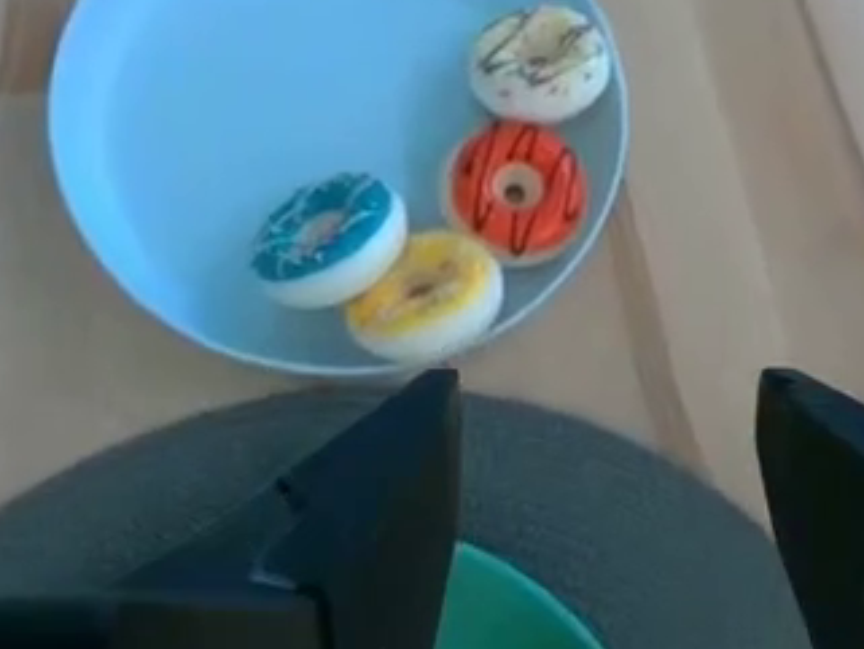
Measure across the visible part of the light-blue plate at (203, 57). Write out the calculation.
Physical size ≈ 18.8 cm
Edge pixels: (47, 118), (628, 118)
Size in the image = 628 − 47 = 581 px
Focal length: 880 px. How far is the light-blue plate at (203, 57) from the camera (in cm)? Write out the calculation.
Depth = focal length × physical size ÷ size in the image = 880 × 18.8 ÷ 581 = 28.5 cm
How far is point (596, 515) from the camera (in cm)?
28.2
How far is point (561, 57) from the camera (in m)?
0.295
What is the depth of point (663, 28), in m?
0.340
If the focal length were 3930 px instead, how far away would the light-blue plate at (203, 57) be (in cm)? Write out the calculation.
Depth = focal length × physical size ÷ size in the image = 3930 × 18.8 ÷ 581 = 127.2 cm
